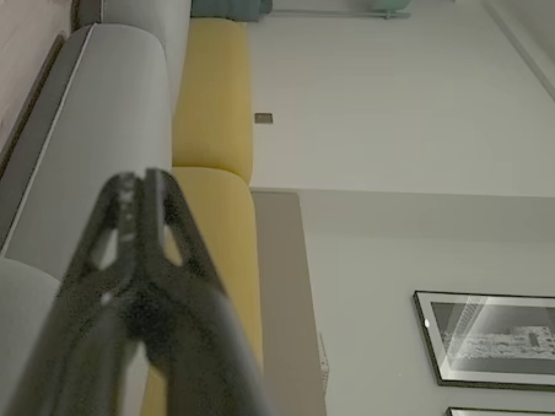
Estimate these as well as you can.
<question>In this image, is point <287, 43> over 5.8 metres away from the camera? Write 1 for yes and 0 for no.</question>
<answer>0</answer>
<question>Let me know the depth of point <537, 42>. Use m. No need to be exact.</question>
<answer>approximately 4.09 metres</answer>
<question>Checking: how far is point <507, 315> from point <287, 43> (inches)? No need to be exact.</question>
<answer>approximately 78 inches</answer>
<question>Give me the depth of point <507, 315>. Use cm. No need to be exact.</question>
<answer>approximately 277 centimetres</answer>
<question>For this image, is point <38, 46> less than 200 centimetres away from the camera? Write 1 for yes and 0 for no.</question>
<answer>1</answer>
